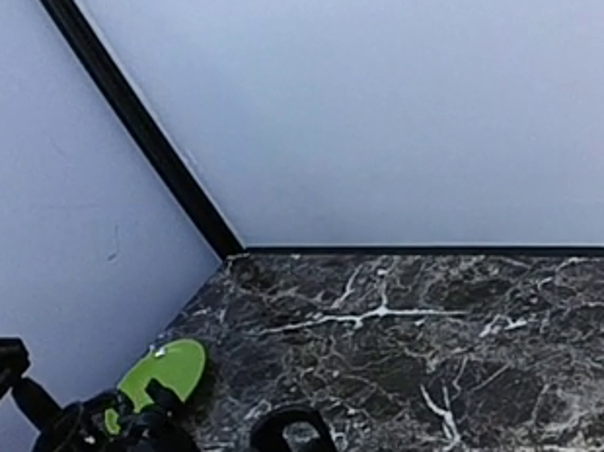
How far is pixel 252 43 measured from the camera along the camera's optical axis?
2.305 ft

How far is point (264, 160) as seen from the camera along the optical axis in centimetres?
83.8

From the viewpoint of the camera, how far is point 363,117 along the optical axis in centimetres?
68.1

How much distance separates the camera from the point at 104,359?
901mm

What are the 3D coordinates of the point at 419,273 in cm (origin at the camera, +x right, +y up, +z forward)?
(12.4, -5.0, 69.5)

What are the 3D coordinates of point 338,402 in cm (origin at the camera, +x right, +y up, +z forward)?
(3.2, -16.2, 59.9)

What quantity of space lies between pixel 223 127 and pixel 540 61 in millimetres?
444

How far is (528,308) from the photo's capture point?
55.9 centimetres

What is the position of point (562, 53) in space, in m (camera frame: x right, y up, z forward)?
(0.203, 0.140, 0.491)

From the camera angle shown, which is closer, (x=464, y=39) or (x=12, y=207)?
(x=464, y=39)

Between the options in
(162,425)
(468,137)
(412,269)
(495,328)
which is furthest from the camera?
(412,269)

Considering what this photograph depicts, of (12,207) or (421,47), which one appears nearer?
(421,47)

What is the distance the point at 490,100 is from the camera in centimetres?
56.8

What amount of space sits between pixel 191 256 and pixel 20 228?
10.73 inches

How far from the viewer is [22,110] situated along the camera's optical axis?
0.835 metres

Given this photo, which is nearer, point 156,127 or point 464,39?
point 464,39

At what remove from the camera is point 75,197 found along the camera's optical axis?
0.883 metres

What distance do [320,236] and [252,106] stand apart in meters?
0.202

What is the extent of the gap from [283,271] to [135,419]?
0.492 m

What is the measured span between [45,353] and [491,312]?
23.09 inches

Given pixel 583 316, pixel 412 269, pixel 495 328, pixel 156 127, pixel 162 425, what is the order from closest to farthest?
pixel 162 425 → pixel 583 316 → pixel 495 328 → pixel 412 269 → pixel 156 127

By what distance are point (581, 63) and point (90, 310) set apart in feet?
2.286

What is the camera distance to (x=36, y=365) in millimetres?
833
